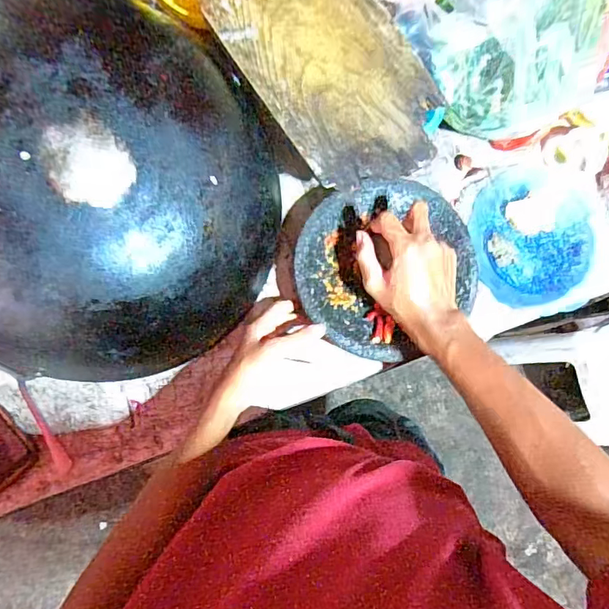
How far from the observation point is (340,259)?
1.856ft

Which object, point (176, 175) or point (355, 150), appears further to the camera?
point (355, 150)

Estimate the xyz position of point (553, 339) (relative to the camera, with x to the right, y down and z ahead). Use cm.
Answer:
(62.4, 9.4, 117.4)

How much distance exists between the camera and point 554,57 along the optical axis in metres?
0.528

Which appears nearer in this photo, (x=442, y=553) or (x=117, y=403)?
(x=442, y=553)

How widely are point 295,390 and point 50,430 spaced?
0.916 feet

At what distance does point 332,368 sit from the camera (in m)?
0.586

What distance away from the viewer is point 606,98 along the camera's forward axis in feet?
2.185

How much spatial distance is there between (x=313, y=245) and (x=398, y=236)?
111 mm

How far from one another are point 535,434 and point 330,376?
0.268m

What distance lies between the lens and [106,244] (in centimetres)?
43.0

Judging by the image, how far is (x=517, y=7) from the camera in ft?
1.649

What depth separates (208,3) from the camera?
21.43 inches

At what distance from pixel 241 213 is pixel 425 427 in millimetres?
1110

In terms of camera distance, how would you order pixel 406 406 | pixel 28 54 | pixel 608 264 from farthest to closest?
pixel 406 406, pixel 608 264, pixel 28 54

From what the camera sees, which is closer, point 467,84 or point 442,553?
point 442,553

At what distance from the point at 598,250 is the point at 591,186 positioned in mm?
86

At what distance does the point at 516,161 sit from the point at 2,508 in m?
0.733

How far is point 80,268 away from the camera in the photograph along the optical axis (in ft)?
1.400

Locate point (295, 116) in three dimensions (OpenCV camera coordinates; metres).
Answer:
(-0.008, -0.189, 0.530)

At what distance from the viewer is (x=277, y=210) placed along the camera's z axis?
0.584 metres

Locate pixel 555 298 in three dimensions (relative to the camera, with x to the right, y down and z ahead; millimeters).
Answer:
(318, -4, 601)

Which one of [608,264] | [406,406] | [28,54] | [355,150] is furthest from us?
[406,406]
